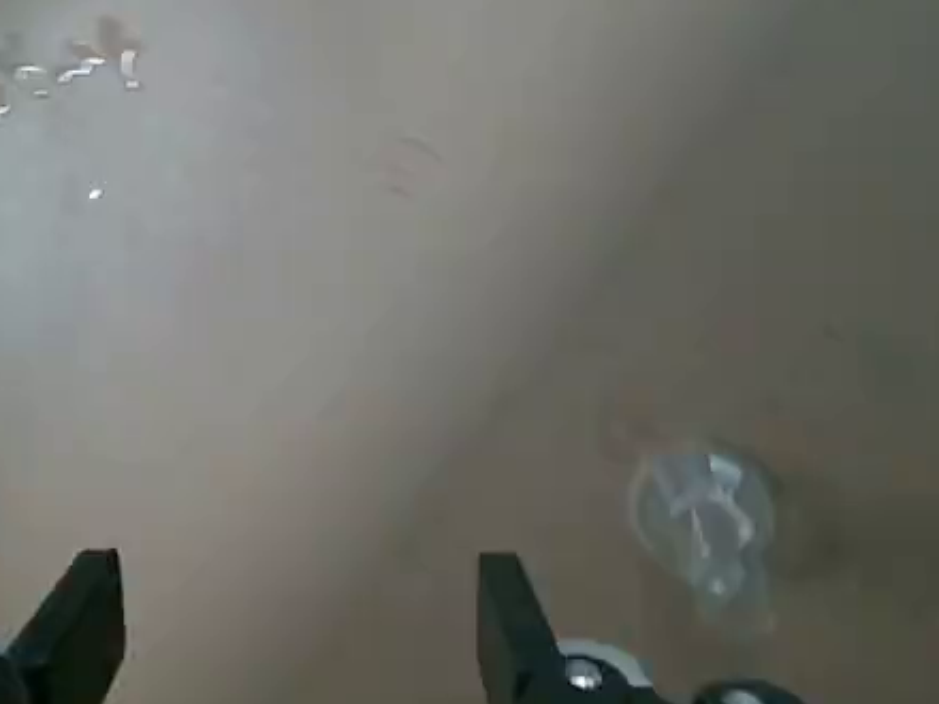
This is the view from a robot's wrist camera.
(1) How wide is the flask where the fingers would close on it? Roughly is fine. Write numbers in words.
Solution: eighty-one millimetres
